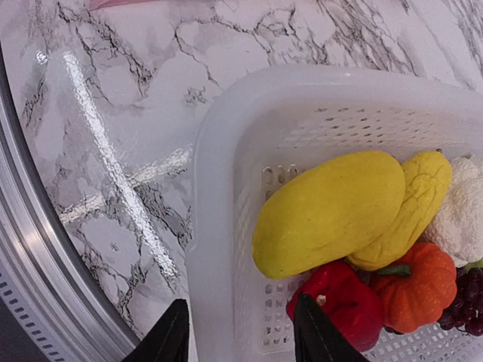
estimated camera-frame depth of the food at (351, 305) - 15.0 centimeters
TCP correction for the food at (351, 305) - 7.7 centimeters to the right and 5.5 centimeters down
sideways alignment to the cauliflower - 18.7 centimeters to the right
